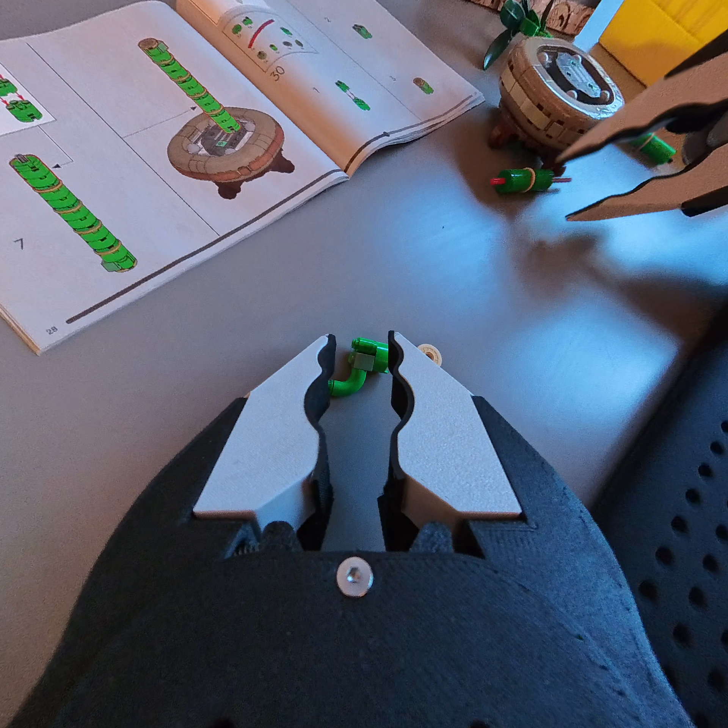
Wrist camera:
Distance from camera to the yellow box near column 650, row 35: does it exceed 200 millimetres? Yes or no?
yes

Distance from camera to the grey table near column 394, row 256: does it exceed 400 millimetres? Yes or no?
no

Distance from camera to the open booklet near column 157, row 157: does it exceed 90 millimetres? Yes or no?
yes

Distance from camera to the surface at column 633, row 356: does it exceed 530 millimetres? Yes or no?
no

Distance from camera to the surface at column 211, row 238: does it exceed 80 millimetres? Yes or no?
yes

